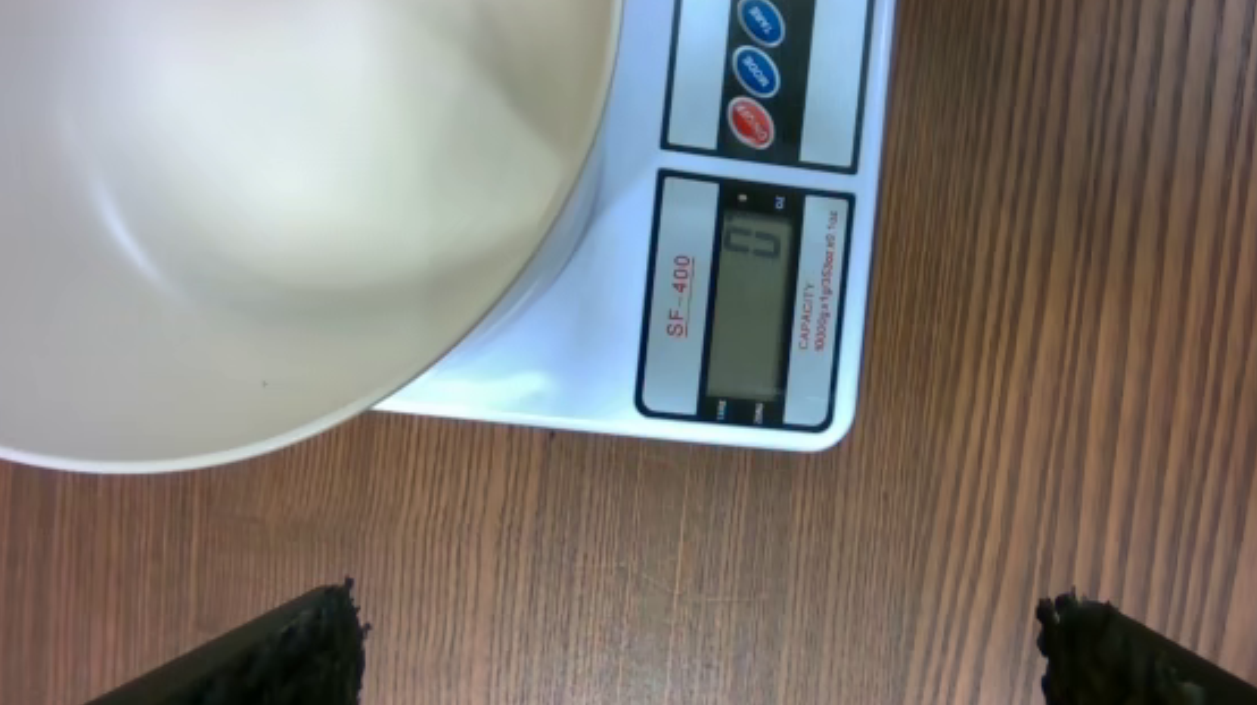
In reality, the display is 0.02 m wide.
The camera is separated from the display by 0.20 m.
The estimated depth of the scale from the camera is 0.20 m.
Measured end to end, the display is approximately 0.05 m.
